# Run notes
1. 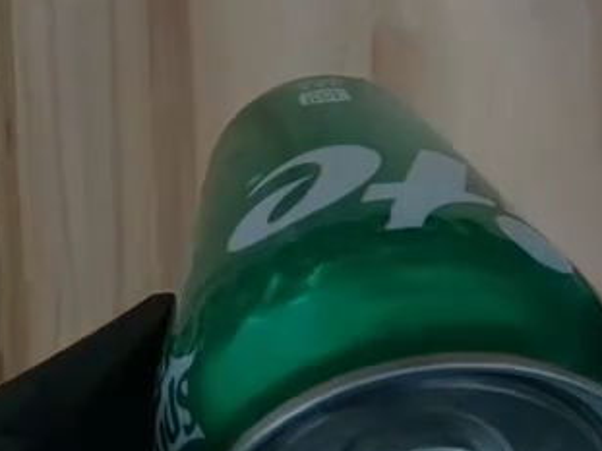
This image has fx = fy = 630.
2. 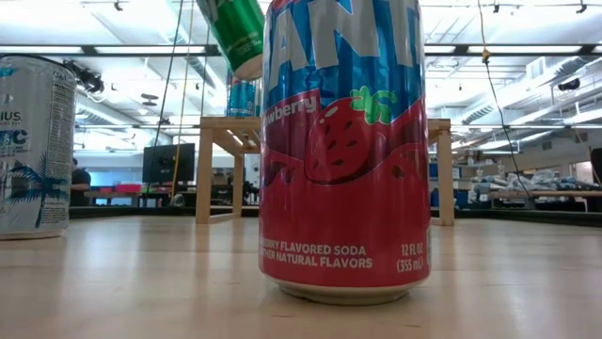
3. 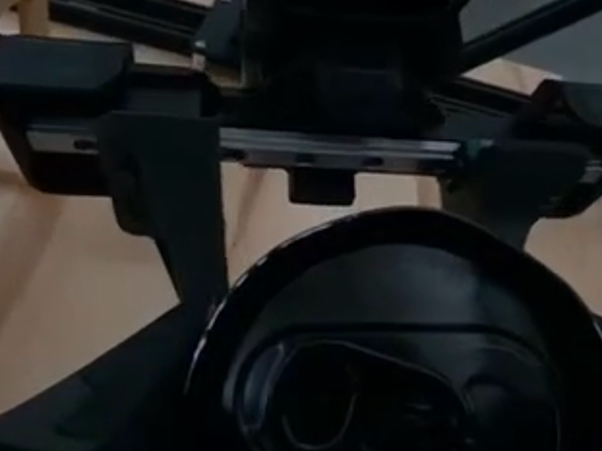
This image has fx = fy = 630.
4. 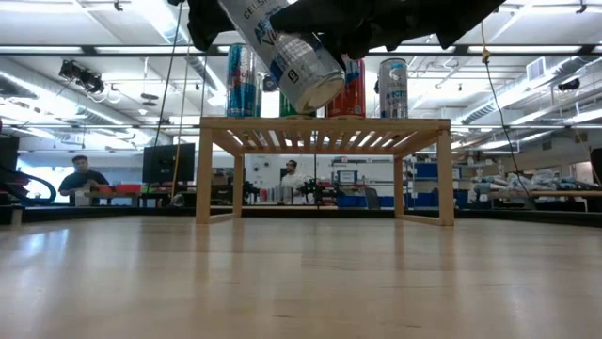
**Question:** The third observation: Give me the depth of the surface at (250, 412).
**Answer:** It's 7.7 centimeters away.

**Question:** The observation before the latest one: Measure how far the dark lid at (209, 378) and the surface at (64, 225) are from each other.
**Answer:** Approximately 38.1 centimeters.

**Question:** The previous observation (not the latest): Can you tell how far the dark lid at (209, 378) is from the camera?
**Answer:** Approximately 7.9 centimeters.

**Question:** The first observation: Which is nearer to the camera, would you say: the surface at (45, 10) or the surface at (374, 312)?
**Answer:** That's the surface at (374, 312).

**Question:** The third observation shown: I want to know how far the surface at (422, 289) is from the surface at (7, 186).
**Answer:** They're about 42.8 centimeters apart.

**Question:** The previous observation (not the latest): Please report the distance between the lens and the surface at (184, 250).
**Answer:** The depth is 15.3 centimeters.

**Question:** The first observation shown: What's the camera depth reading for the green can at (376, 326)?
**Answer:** About 6.1 centimeters.

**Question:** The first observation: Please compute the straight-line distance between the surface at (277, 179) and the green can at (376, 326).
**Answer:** Best guess: 3.3 centimeters.

